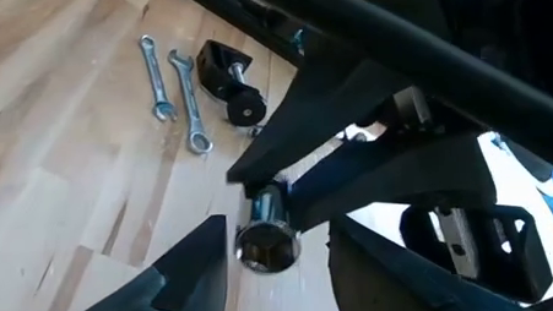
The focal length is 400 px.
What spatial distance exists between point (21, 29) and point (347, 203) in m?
0.317

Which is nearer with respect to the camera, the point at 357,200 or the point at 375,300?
the point at 375,300

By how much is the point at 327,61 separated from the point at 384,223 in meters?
0.358

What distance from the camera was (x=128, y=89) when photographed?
34.2 cm

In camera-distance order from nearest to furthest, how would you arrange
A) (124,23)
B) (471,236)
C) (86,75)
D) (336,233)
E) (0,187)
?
(336,233) < (471,236) < (0,187) < (86,75) < (124,23)

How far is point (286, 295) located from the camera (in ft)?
1.023

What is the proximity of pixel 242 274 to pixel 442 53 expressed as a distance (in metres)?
0.262

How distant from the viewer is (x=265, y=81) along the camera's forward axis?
1.662 ft

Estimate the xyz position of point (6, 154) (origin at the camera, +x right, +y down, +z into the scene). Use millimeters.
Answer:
(-172, 0, 237)

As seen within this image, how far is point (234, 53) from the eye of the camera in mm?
439

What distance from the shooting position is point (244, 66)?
0.454 meters

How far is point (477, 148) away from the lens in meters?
0.135

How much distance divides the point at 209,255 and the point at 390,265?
34 millimetres

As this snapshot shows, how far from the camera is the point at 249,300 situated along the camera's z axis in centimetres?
28.7

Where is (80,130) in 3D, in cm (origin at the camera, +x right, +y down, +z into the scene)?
(-14.7, -1.9, 28.4)

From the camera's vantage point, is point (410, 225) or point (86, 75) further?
point (86, 75)

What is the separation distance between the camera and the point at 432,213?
20.0 cm

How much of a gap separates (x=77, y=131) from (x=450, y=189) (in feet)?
0.829

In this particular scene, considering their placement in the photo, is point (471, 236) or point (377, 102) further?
point (471, 236)

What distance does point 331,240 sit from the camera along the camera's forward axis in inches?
3.94

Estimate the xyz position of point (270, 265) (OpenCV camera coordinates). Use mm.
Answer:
(-2, 28, 101)

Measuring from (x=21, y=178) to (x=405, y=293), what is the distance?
24.7cm

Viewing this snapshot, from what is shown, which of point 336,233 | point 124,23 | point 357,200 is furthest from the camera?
point 124,23
